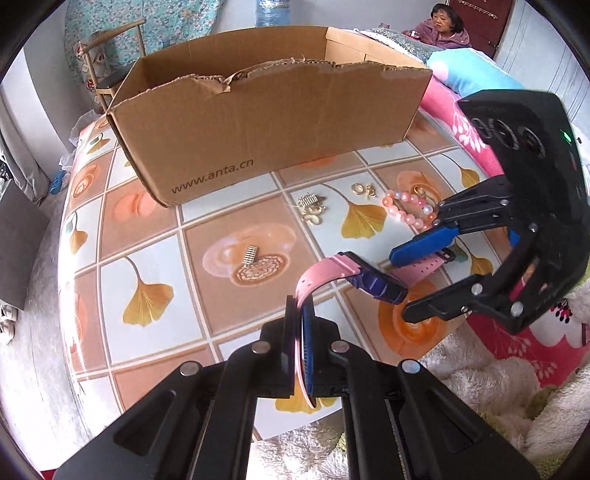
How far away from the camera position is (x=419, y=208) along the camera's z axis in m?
0.20

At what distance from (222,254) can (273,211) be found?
5.7cm

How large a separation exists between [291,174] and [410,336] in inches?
7.09

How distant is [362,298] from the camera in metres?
0.16

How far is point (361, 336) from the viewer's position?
15.0 centimetres

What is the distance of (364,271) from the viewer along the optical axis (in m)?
0.13

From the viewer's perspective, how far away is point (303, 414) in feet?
0.40

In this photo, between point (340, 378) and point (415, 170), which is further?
point (415, 170)

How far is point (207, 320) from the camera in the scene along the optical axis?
149 millimetres

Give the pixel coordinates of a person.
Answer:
(442,29)

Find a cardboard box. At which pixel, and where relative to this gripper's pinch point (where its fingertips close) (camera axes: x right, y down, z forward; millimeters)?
(277,122), offset (-15, -137, 33)

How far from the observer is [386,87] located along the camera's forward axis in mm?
165

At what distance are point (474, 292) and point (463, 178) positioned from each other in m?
0.24

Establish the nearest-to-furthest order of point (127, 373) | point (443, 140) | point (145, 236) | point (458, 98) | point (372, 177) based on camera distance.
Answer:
point (127, 373) → point (145, 236) → point (372, 177) → point (443, 140) → point (458, 98)

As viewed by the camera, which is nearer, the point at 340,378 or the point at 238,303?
the point at 340,378

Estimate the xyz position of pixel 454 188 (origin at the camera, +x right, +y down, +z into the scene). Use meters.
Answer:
(0.201, -0.076, 0.228)

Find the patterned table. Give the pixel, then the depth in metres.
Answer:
(229, 206), 0.194 metres

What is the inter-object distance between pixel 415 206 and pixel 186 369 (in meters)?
0.23

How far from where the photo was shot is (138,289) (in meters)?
0.15

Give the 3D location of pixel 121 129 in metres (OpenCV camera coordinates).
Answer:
(-0.116, -0.079, 0.102)
